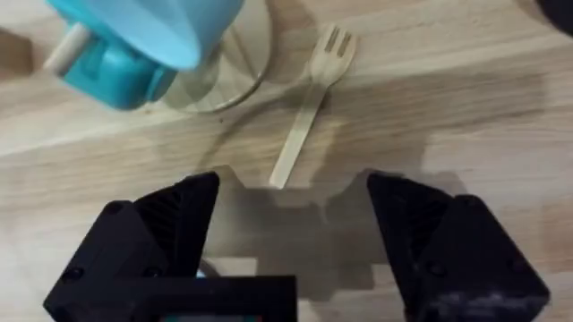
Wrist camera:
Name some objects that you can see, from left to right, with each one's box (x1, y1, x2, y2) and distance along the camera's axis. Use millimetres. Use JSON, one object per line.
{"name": "wooden block", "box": [0, 29, 33, 80], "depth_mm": 232}
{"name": "round wooden coaster", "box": [162, 0, 272, 113], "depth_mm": 215}
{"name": "wooden fork", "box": [269, 25, 356, 189], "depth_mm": 216}

